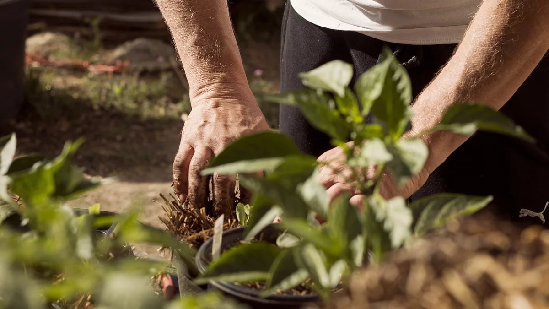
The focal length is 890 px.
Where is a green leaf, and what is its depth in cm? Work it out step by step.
Pixel: (479, 121)
Edges: (444, 116), (534, 139)
Apparent span = sqrt((534 - 444)^2 + (139 - 116)^2) = 93 px
Physical span: about 7.3 cm
Distance = focal length * physical span / apparent span = 890 * 7.3 / 93 = 69.9 cm
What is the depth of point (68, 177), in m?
0.73
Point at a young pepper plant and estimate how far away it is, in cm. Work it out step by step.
Pixel: (362, 153)
Edges: (197, 279), (474, 104)
Apparent span = sqrt((474 - 197)^2 + (279 - 104)^2) = 328 px
Physical span: about 26.2 cm
Distance = focal length * physical span / apparent span = 890 * 26.2 / 328 = 71.1 cm
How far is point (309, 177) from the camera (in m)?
0.71
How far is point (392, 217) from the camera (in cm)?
67.5
